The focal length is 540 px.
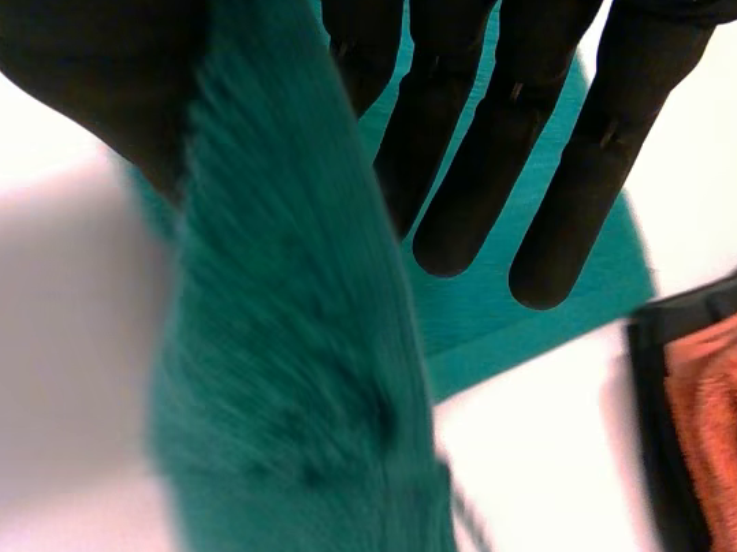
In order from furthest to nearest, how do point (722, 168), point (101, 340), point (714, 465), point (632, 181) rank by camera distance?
point (722, 168) > point (632, 181) > point (714, 465) > point (101, 340)

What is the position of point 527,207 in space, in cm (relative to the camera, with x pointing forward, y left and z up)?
(26.9, -7.9, 3.4)

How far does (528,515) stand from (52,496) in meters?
0.187

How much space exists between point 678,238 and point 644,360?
113 millimetres

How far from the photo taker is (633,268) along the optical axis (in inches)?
12.24

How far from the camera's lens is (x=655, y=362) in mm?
270

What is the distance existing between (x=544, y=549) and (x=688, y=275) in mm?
208

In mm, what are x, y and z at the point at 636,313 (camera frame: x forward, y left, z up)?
(303, -152, -21)

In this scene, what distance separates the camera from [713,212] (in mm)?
380

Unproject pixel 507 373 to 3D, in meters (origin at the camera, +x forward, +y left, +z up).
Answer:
(0.246, -0.064, -0.045)

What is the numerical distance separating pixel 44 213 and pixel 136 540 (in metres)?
0.105

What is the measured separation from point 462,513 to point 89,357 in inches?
6.01

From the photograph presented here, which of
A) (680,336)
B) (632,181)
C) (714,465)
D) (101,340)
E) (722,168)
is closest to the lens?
(101,340)

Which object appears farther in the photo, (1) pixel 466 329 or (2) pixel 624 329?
(2) pixel 624 329

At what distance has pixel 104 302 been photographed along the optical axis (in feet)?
0.564

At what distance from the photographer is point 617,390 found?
0.283 meters

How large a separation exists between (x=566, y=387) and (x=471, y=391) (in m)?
0.062

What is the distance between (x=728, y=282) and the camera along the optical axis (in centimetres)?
36.1

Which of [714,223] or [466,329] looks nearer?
[466,329]

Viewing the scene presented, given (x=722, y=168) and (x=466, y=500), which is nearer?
(x=466, y=500)

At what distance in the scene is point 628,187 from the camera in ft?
1.077

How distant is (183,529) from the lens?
16.9 centimetres

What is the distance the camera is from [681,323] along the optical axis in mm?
276
